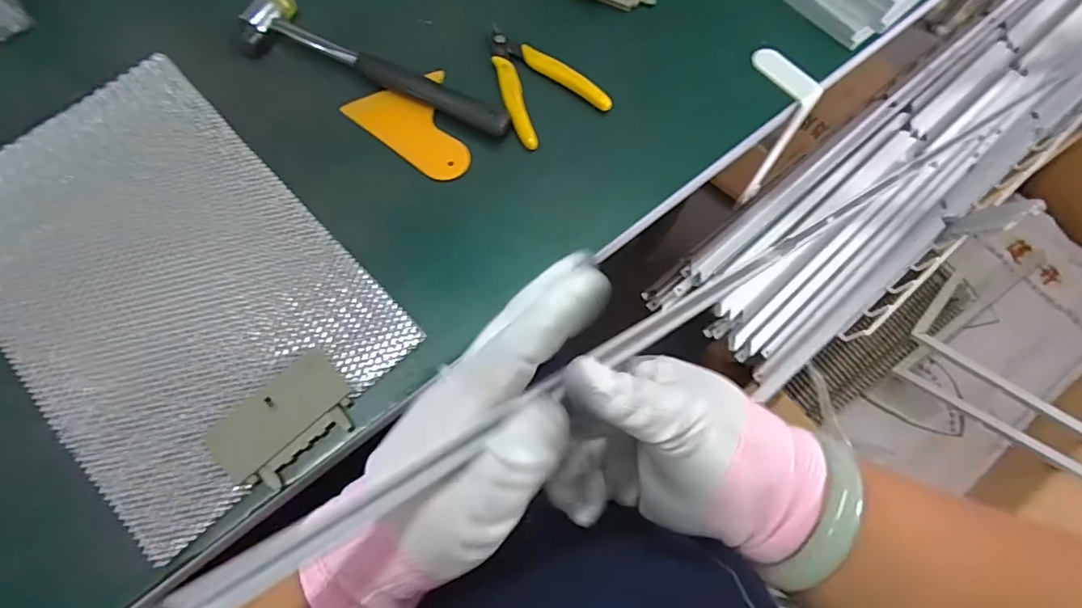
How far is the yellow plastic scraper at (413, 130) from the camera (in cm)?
41.6
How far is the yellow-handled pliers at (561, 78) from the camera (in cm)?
43.4
